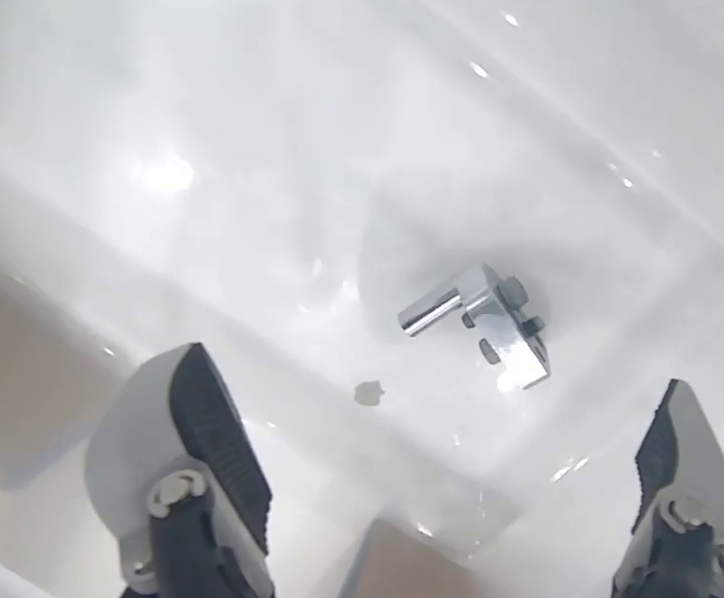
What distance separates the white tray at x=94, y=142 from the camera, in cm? Roughly 17.2 cm.
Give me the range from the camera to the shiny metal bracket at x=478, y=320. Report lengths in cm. Roughly 13.8 cm.
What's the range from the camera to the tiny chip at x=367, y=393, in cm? Roughly 17.7 cm.
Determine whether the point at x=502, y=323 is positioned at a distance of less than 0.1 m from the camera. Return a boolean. False
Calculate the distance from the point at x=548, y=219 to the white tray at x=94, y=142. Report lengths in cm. Roughly 15.4 cm.
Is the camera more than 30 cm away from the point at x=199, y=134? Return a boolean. False
